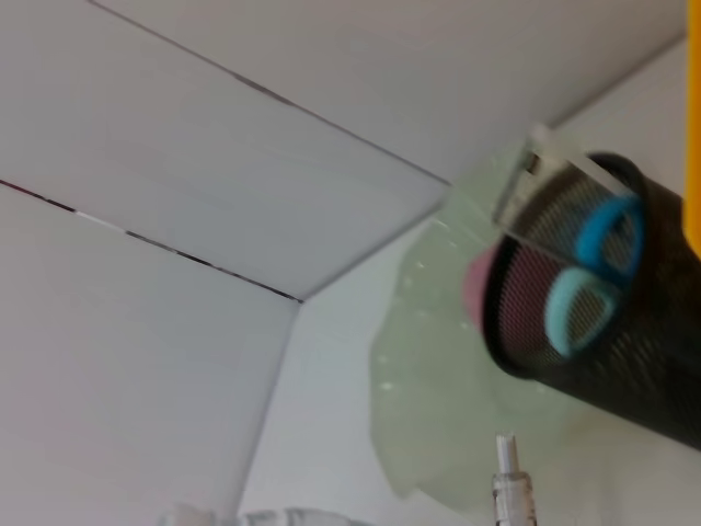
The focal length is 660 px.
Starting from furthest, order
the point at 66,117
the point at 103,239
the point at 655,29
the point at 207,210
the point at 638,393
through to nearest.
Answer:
the point at 103,239 > the point at 207,210 > the point at 66,117 > the point at 655,29 > the point at 638,393

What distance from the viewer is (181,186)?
27.57 inches

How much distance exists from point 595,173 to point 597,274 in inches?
1.18

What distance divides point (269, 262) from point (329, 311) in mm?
103

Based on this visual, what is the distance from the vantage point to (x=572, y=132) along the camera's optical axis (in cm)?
45.4

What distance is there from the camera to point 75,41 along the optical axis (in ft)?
1.718

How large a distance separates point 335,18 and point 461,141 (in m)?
0.142

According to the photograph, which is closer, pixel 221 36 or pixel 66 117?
pixel 221 36

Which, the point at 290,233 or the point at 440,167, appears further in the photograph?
the point at 290,233

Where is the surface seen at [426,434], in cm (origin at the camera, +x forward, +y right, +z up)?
(40.7, 4.2, -10.4)

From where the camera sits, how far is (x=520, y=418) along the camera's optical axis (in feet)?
1.250

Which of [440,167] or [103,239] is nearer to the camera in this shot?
[440,167]

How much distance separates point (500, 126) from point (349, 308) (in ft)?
0.993

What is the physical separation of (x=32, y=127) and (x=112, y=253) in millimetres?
208

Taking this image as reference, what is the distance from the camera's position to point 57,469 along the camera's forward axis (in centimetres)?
74.3

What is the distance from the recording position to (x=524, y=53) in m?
0.423

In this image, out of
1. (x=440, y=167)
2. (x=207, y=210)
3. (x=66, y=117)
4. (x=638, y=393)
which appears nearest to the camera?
(x=638, y=393)

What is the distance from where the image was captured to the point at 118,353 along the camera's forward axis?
2.634ft

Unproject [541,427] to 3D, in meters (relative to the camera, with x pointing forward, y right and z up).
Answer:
(0.363, 0.100, -0.089)

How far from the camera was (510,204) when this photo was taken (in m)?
0.176

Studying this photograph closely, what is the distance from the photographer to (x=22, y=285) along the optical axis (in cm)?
77.7

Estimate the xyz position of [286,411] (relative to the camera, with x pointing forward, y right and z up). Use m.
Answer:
(0.787, -0.085, -0.174)

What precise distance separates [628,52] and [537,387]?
208 millimetres
